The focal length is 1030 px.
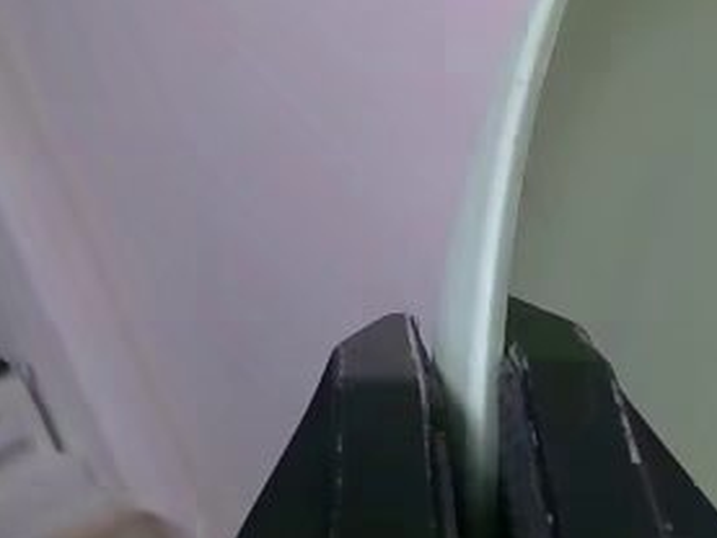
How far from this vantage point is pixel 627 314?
121mm

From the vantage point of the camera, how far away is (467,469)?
0.076 metres

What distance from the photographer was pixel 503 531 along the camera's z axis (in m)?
0.072

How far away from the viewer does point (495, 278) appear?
0.081 m

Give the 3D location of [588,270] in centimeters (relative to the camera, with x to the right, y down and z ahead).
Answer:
(2.6, 0.0, 11.7)

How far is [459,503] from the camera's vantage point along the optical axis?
0.076m

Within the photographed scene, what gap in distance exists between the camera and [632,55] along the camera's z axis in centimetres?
12.4

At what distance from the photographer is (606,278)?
4.69 inches

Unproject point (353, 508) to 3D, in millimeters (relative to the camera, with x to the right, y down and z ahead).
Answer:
(0, 16, 66)

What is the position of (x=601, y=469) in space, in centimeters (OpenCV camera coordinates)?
(1.6, 1.3, 6.8)

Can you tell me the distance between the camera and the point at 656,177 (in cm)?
12.7

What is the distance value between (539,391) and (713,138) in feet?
0.246

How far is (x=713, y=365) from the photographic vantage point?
0.130 metres

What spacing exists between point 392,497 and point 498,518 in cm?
1.1
